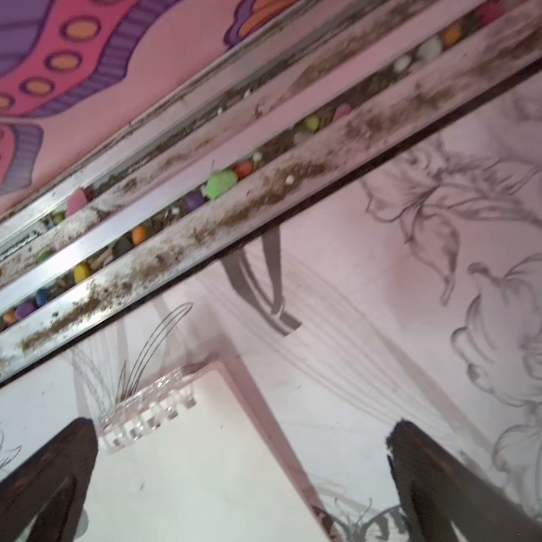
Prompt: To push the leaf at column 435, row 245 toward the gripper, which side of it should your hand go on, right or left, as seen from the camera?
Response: Right.

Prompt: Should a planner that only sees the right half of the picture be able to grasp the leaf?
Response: Yes.

